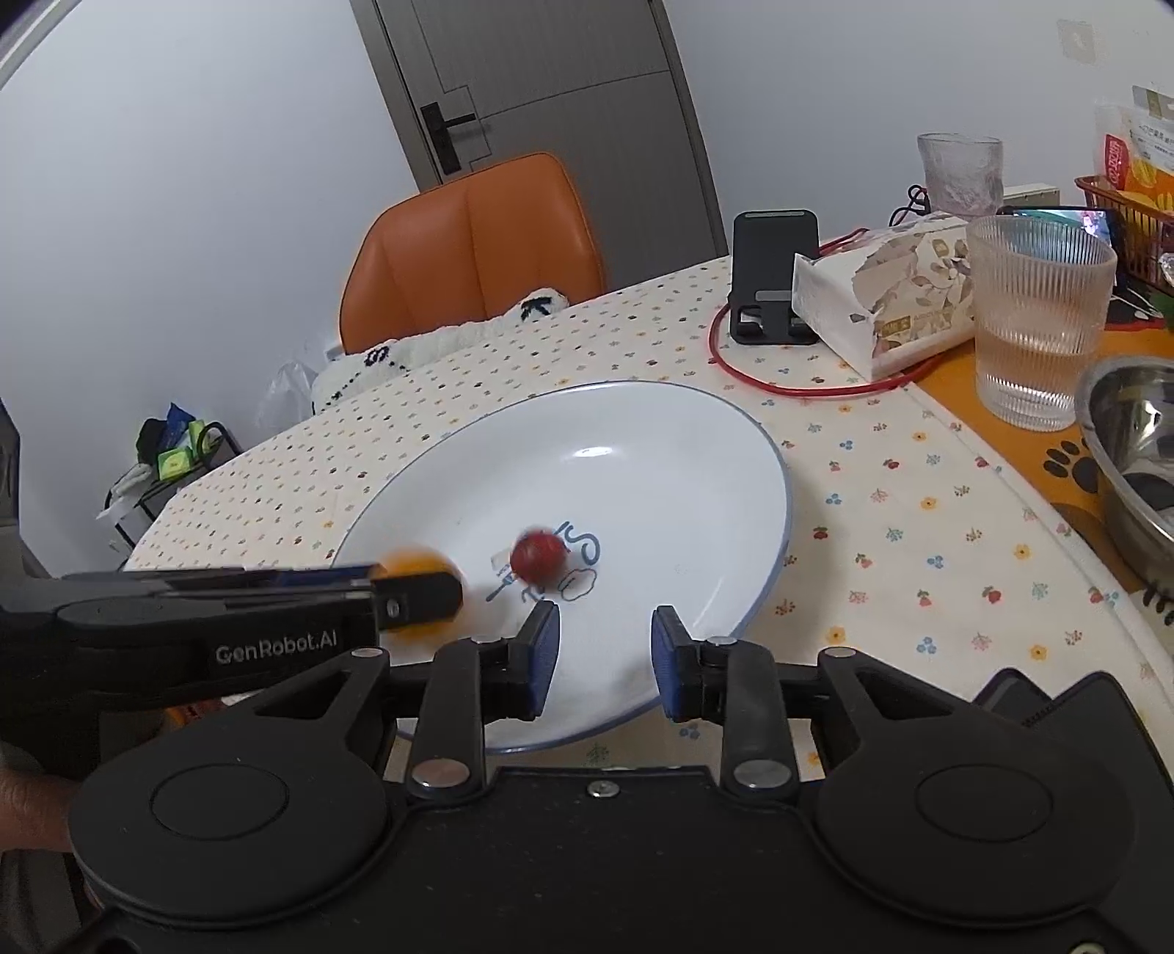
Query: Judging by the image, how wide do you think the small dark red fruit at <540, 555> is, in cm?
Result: About 2 centimeters.
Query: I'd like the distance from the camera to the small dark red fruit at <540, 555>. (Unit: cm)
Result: Looks like 23 centimeters.
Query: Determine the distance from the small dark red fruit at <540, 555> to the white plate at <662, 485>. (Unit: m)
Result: I'd say 0.07 meters.
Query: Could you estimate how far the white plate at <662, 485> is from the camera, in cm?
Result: 26 centimeters.
